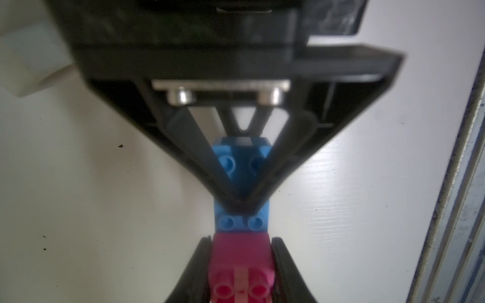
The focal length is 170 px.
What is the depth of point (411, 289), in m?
0.218
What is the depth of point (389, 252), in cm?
20.1
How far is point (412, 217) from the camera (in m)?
0.186
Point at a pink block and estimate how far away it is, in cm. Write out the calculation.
Pixel: (241, 266)
Endpoints: (208, 267), (274, 267)
Apparent size = 274 - 208 = 66 px
True size ≈ 2.8 cm
Depth = focal length * true size / apparent size = 170 * 2.8 / 66 = 7.2 cm
